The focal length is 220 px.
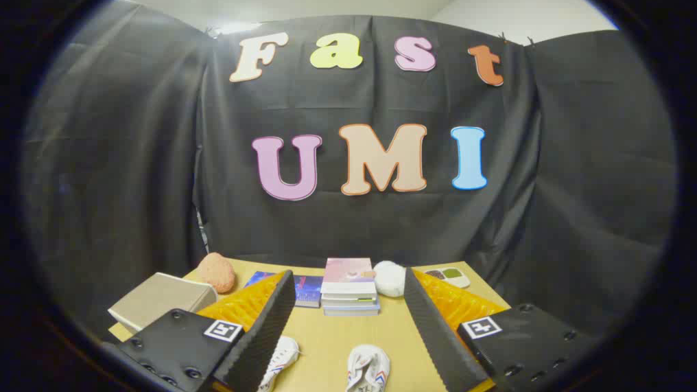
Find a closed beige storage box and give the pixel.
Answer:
(161, 300)

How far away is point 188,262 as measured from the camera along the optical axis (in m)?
0.87

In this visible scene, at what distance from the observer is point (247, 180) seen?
959 mm

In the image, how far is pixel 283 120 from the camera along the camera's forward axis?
0.91m

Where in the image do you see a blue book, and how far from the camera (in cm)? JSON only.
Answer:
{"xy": [305, 290], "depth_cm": 66.9}

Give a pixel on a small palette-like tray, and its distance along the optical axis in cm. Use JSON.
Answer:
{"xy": [449, 274], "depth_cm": 73.0}

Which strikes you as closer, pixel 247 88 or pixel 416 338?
pixel 416 338

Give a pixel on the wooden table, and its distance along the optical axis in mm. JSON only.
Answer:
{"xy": [329, 350], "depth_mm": 429}

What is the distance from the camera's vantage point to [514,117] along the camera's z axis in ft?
2.67

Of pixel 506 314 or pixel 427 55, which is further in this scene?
pixel 427 55

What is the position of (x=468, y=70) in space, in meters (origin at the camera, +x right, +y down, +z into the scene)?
(0.587, -0.699, 0.821)

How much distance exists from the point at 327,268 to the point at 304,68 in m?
0.96

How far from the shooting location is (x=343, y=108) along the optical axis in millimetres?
893

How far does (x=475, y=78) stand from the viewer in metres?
0.83

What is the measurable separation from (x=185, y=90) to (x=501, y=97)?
62.90 inches

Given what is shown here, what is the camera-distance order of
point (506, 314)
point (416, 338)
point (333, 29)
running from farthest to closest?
point (333, 29) → point (416, 338) → point (506, 314)

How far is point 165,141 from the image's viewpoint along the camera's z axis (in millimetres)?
753

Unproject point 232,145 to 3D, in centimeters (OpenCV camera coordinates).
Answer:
(-54.1, -26.4, 92.5)

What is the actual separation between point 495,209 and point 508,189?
0.13 m

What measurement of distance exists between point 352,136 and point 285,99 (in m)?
0.37

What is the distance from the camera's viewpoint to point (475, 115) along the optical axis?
871 mm
